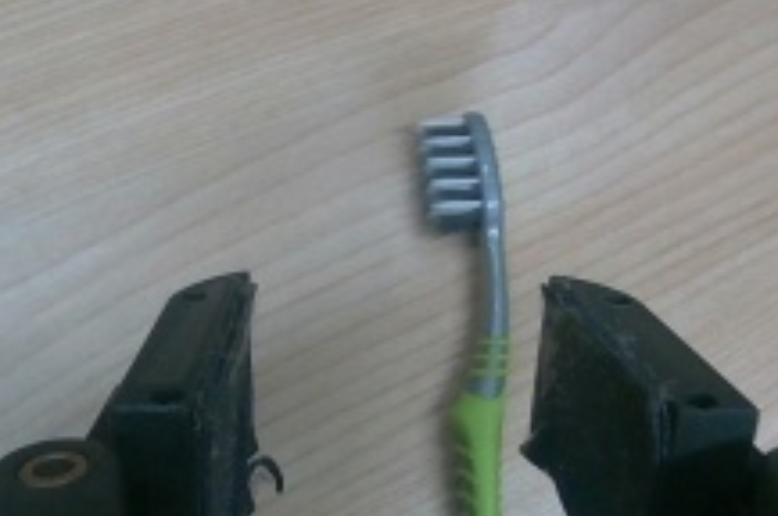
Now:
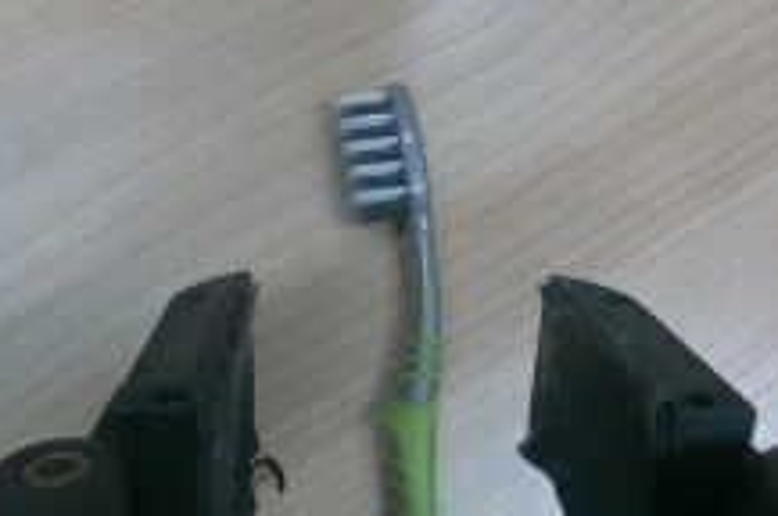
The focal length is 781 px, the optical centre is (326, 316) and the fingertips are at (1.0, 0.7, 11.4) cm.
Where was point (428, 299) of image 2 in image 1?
[497, 303]
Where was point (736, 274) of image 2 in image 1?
[776, 309]
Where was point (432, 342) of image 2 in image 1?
[499, 342]
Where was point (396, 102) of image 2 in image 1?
[473, 127]
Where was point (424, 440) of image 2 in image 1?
[490, 434]
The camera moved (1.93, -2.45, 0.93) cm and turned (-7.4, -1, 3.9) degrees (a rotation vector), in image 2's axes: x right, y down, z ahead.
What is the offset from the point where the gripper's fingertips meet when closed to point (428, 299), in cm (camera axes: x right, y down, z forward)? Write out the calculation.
In image 1: (497, 303)
Lens distortion: small
With the camera's turn undone = (497, 303) rotated by (7.4, 1, -3.9) degrees = (509, 189)
Disparity in y = 189 - 299 = -110 px
Pixels from centre = 189 - 316 = -127 px
Depth = (focal length × move down - pixels from centre × move ahead) / disparity = (781 × (-2.45) - (-127) × 0.93) / (-110) = (-1913.45 - (-118.11)) / (-110) = -1795.34 / (-110) = 16.3 cm
Right of the camera = (x - centre x) × depth / focal length = (428 - 326) × 16.3 / 781 = 2.1 cm
Down from the camera = (y - centre y) × depth / focal length = (299 - 316) × 16.3 / 781 = -0.4 cm
Offset = (right, down, depth) - fingertips = (2.1, -0.4, 16.3) - (1.0, 0.7, 11.4) = (1.1, -1.1, 4.9) cm
Between the fingers? no
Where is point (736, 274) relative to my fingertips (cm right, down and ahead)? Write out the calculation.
In image 1: (776, 309)
Lens distortion: small
With the camera's turn undone = (776, 309) rotated by (7.4, 1, -3.9) degrees = (795, 175)
Disparity in y = 175 - 274 = -99 px
Pixels from centre = 175 - 316 = -141 px
Depth = (focal length × move down - pixels from centre × move ahead) / disparity = (781 × (-2.45) - (-141) × 0.93) / (-99) = (-1913.45 - (-131.13)) / (-99) = -1782.32 / (-99) = 18.0 cm
Right of the camera = (x - centre x) × depth / focal length = (736 - 326) × 18.0 / 781 = 9.4 cm
Down from the camera = (y - centre y) × depth / focal length = (274 - 316) × 18.0 / 781 = -1.0 cm
Offset = (right, down, depth) - fingertips = (9.4, -1.0, 18.0) - (1.0, 0.7, 11.4) = (8.4, -1.7, 6.6) cm
Between the fingers? no
